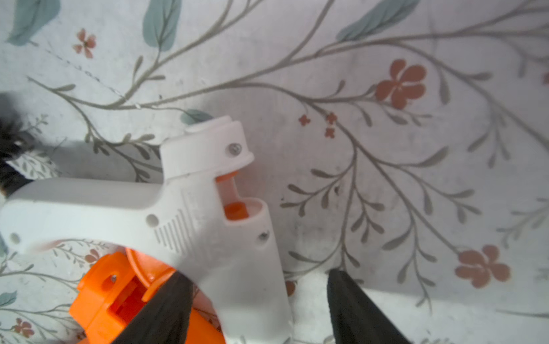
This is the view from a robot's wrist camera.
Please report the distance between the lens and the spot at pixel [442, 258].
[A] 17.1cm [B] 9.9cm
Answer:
B
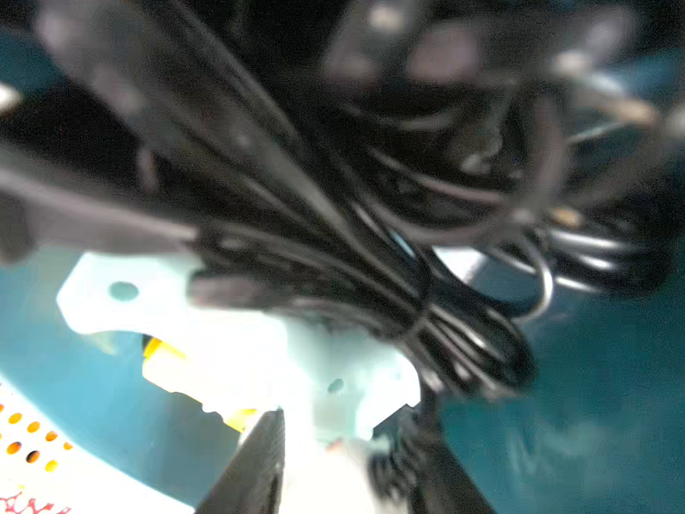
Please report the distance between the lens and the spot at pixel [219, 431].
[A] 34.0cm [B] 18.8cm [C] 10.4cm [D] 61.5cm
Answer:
B
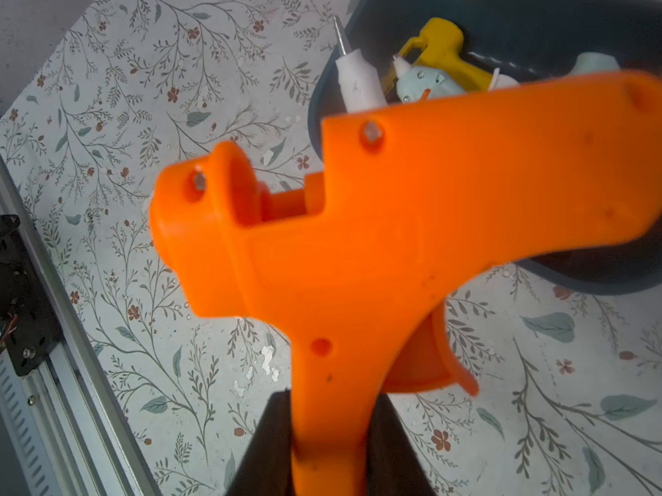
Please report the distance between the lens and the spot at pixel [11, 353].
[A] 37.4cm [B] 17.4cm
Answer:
A
